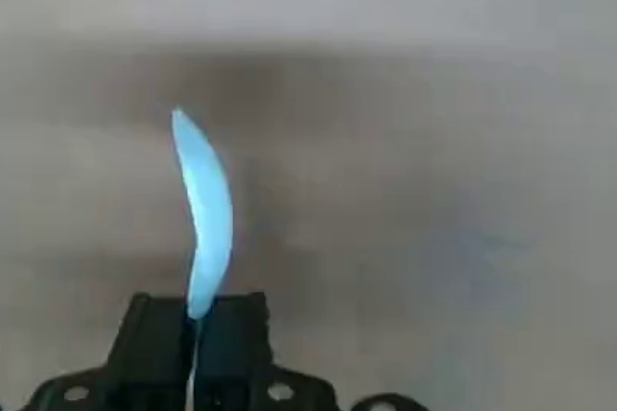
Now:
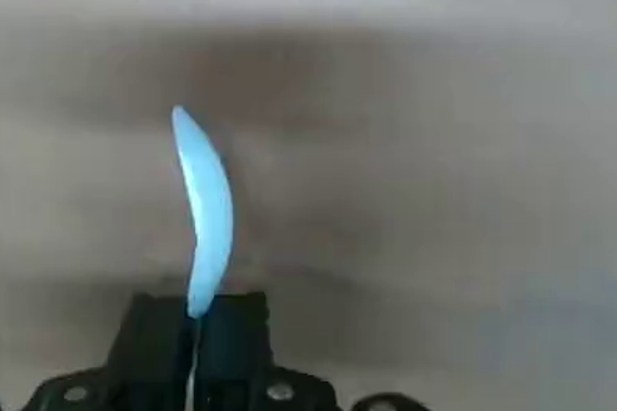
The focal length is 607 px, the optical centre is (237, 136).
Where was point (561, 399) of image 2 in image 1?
[449, 336]
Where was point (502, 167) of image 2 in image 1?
[396, 147]
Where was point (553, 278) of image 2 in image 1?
[439, 237]
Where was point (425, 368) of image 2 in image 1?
[340, 313]
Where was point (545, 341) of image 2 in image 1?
[435, 289]
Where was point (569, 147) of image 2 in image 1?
[448, 131]
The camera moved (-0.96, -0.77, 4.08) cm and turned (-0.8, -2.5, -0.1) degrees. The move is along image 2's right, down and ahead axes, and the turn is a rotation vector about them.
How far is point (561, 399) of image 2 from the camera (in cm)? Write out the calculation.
Same point in image 1: (449, 336)
Lens distortion: small
Corrected for the turn = (449, 336) rotated by (0.8, 2.5, 0.1) degrees = (478, 330)
Disparity in x = 478 - 561 = -83 px
Pixels from centre = 478 - 237 = 241 px
Depth = (focal length * move right - pixels from centre * move ahead) / disparity = (607 * (-0.96) - 241 * 4.08) / (-83) = (-582.72 - 983.28) / (-83) = -1566 / (-83) = 18.9 cm
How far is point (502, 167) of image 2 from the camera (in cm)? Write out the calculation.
Same point in image 1: (396, 147)
Lens distortion: small
Corrected for the turn = (396, 147) rotated by (0.8, 2.5, 0.1) degrees = (425, 139)
Disparity in x = 425 - 502 = -77 px
Pixels from centre = 425 - 237 = 188 px
Depth = (focal length * move right - pixels from centre * move ahead) / disparity = (607 * (-0.96) - 188 * 4.08) / (-77) = (-582.72 - 767.04) / (-77) = -1349.76 / (-77) = 17.5 cm
